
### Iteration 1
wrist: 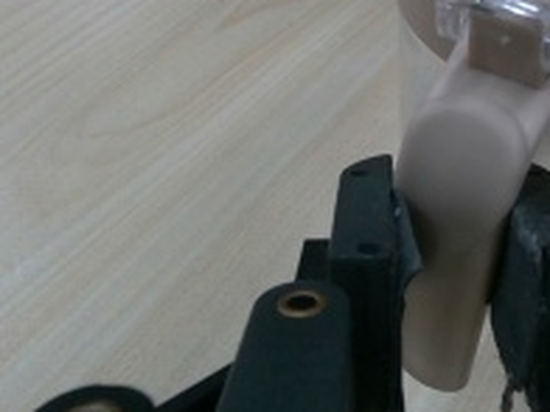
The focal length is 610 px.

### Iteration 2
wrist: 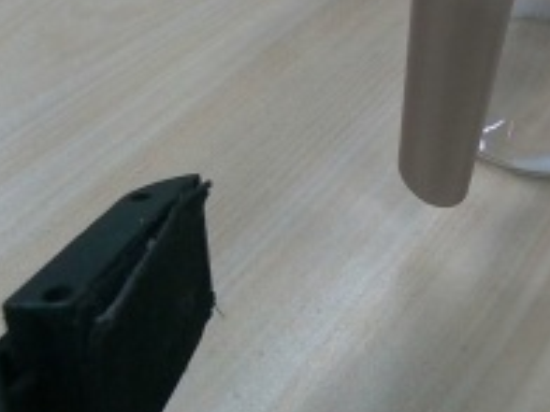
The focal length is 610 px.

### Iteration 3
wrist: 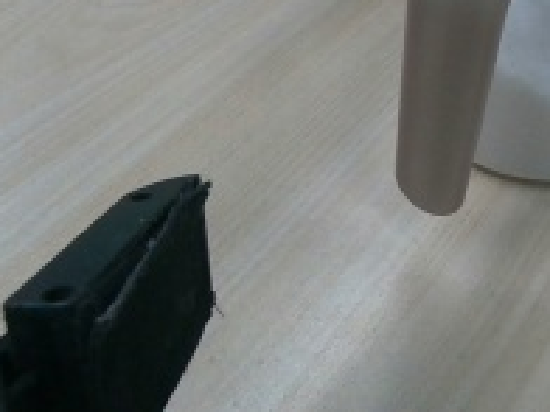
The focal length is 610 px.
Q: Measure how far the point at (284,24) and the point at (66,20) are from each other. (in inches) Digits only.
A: 3.2
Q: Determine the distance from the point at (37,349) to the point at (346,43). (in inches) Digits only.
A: 6.5
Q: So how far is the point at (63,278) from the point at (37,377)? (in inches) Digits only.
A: 0.4
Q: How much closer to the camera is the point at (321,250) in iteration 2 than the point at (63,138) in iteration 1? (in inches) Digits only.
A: 2.4
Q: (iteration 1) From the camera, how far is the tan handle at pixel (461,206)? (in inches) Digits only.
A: 2.9
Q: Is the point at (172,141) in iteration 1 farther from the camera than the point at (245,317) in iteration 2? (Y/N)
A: Y.
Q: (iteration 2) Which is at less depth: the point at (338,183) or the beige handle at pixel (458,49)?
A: beige handle at pixel (458,49)
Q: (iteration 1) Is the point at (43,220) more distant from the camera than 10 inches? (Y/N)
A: N.
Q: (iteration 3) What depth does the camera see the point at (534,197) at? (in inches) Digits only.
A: 6.5
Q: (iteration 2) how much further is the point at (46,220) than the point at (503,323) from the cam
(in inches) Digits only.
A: 1.5
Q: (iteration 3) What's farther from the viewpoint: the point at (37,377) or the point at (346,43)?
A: point at (346,43)
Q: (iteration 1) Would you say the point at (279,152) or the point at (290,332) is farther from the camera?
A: point at (279,152)
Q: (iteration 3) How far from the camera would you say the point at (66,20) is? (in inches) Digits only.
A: 9.3
